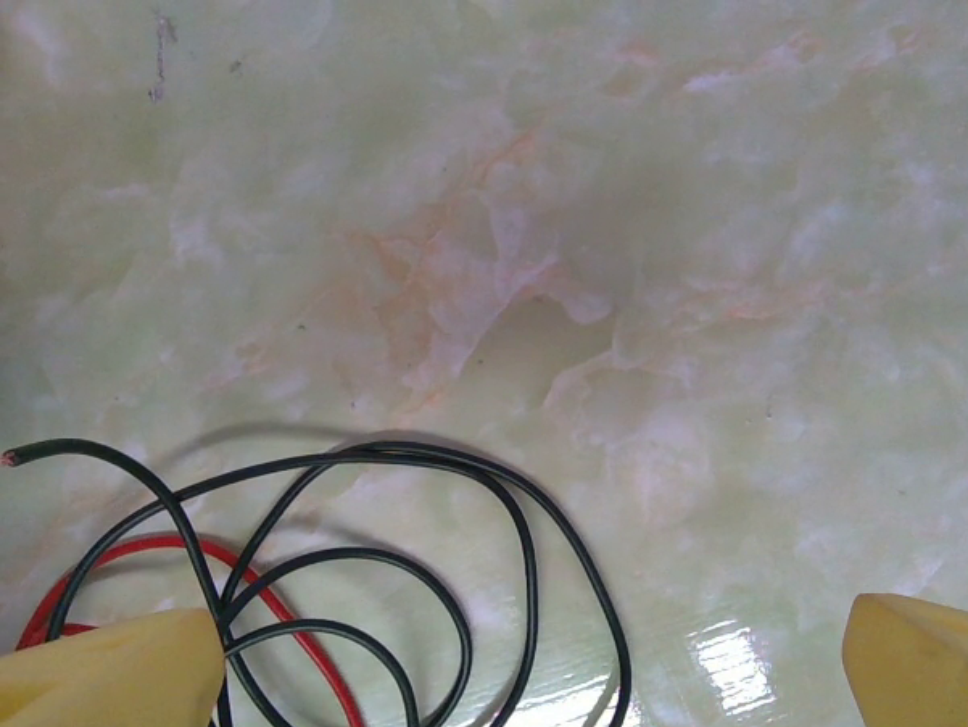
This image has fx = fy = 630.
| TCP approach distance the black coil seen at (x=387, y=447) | 3.5 inches. |
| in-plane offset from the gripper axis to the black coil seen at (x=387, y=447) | Left by 1.6 inches, then down by 0.8 inches. |
